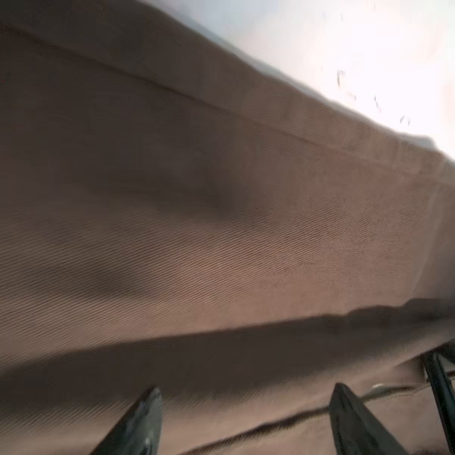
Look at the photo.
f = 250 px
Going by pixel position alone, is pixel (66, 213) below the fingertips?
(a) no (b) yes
(a) no
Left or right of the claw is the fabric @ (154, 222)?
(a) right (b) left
(b) left
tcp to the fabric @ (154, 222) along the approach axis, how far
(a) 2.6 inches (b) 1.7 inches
(b) 1.7 inches
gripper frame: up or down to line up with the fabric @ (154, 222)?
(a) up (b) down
(a) up
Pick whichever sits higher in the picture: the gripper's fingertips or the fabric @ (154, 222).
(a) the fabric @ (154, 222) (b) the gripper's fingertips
(a) the fabric @ (154, 222)
